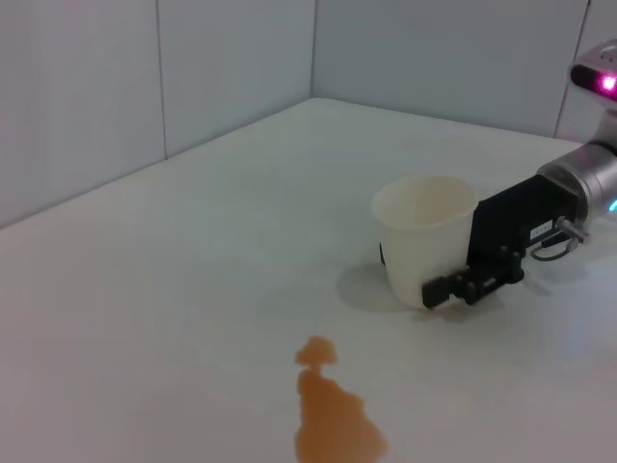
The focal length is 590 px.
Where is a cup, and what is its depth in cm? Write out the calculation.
Position in the image: (424, 236)
Edges: (381, 251), (469, 231)
Span in the image = √((469 − 381)² + (251 − 231)²) = 90 px
True span ≈ 6.4 cm
Distance from the camera = focal length × true span / span in the image = 590 × 6.4 / 90 = 42.0 cm
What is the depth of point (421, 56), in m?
0.879
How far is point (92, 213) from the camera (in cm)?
53.5
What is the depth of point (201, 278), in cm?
45.0
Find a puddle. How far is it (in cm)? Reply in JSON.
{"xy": [333, 420], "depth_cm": 32.9}
